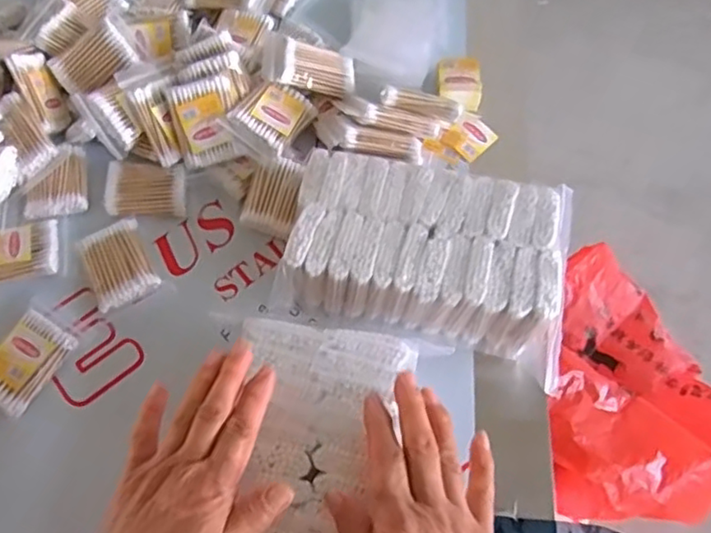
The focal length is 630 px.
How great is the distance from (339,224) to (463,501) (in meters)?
0.22

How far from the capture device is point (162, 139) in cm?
55.8

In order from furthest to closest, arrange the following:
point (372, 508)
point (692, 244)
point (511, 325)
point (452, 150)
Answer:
point (692, 244)
point (452, 150)
point (511, 325)
point (372, 508)

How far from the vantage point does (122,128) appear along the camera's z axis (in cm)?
55.5

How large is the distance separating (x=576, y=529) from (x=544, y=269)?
187 mm

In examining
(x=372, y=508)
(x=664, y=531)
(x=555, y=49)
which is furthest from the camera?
(x=555, y=49)

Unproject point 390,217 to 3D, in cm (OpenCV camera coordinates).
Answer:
(2.6, -3.8, 48.6)

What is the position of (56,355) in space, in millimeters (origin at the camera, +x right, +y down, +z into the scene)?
(-240, 72, 485)

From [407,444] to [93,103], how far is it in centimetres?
40.3

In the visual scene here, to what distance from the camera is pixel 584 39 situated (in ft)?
4.18

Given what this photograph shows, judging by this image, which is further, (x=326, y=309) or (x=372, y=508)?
(x=326, y=309)

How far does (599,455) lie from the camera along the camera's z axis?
0.73m

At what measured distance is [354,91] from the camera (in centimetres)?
59.5

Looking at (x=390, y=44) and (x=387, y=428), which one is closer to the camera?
(x=387, y=428)

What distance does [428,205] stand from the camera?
1.612 feet

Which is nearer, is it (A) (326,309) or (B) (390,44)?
(A) (326,309)

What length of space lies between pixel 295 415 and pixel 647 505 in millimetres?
528

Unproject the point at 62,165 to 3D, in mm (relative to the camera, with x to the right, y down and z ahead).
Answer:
(-268, -93, 555)

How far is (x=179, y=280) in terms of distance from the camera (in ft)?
1.74

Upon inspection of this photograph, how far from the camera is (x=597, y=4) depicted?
1.34 meters

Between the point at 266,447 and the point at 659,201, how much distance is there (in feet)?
3.10

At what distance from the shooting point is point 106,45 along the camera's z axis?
567mm

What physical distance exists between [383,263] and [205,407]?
171 mm
